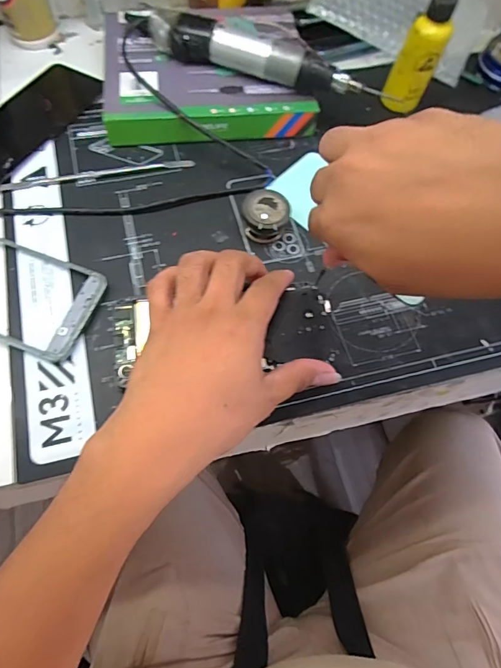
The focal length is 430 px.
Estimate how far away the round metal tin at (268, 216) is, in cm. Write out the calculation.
Endpoints: (263, 188), (263, 243)
Physical size ≈ 4.6 cm
Size in pixels = 243 - 188 = 55 px
Depth = focal length * physical size / size in pixels = 430 * 4.6 / 55 = 36.0 cm
